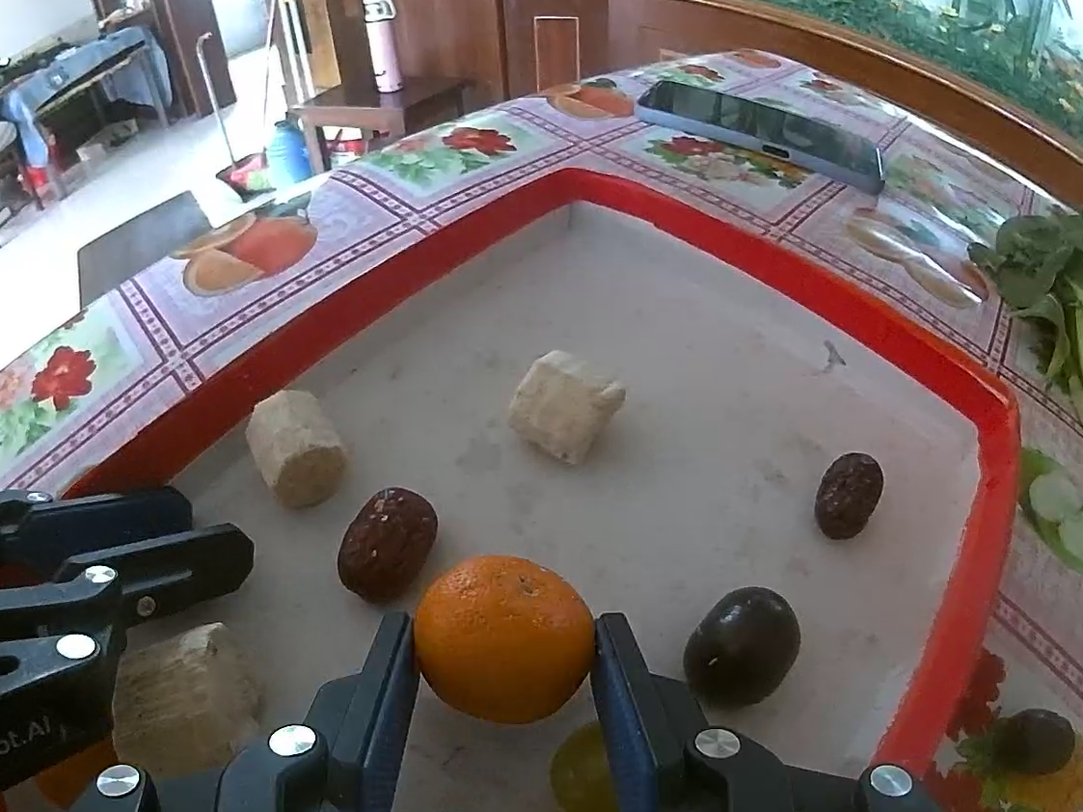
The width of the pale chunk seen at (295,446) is 2.4 cm.
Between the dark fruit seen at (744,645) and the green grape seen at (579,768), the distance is 4.3 cm.
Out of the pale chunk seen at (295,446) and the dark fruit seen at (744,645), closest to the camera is the dark fruit.
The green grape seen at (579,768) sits 10.5 cm from the camera.
